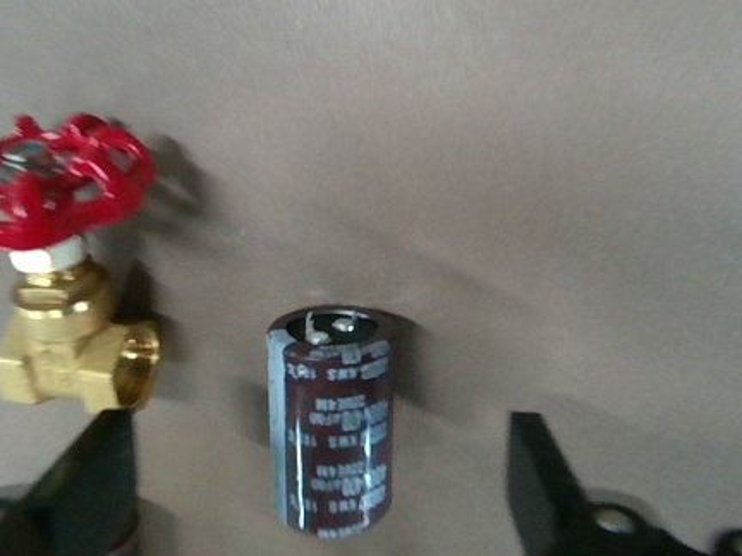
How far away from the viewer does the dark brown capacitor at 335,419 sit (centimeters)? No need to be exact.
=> 15 centimeters
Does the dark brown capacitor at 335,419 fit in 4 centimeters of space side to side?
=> yep
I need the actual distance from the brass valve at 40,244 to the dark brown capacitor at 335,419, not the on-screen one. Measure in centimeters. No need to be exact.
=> 7 centimeters
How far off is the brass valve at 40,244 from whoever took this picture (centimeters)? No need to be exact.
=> 13 centimeters
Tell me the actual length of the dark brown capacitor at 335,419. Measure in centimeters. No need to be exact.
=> 5 centimeters
